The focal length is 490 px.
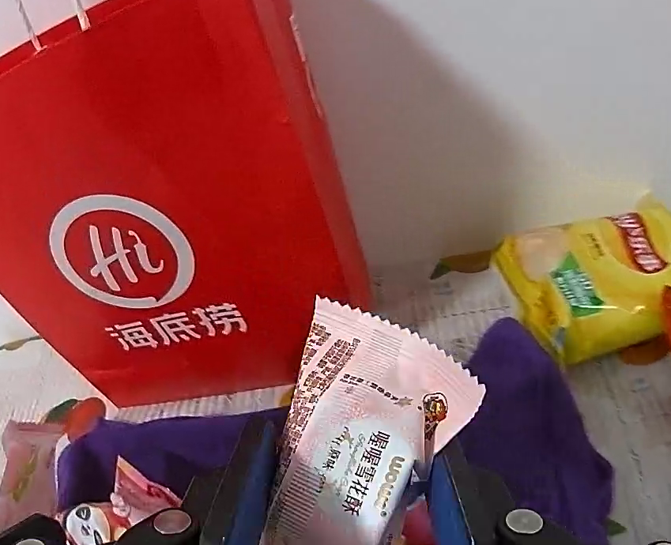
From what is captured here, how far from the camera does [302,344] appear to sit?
0.307 m

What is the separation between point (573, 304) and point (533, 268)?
0.042 meters

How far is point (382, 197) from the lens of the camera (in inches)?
14.77

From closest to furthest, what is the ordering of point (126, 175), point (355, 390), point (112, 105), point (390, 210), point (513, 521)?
point (513, 521), point (355, 390), point (112, 105), point (126, 175), point (390, 210)

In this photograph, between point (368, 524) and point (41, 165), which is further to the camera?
point (41, 165)

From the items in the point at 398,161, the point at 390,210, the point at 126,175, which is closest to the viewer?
the point at 126,175

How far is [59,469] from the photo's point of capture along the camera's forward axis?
0.292 meters

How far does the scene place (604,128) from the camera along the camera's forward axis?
1.081 feet

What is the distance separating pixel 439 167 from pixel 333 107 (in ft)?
0.304

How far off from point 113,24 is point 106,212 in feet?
0.317

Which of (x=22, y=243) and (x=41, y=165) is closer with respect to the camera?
(x=41, y=165)

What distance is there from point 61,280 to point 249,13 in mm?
188

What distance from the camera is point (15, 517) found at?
0.129 meters

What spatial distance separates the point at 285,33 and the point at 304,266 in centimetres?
12.2

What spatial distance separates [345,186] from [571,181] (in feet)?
0.609

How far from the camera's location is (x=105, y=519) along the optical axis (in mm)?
229

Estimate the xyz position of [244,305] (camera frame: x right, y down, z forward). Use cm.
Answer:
(-5.2, 1.9, 27.8)

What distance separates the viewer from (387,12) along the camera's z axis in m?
0.279

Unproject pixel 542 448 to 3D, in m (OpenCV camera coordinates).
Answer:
(0.118, 0.099, 0.247)

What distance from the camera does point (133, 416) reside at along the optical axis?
36.0 cm

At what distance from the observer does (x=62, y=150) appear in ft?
0.645

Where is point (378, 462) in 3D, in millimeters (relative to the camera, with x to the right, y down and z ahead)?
(9, 39, 95)

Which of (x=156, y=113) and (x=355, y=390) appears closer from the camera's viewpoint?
(x=355, y=390)
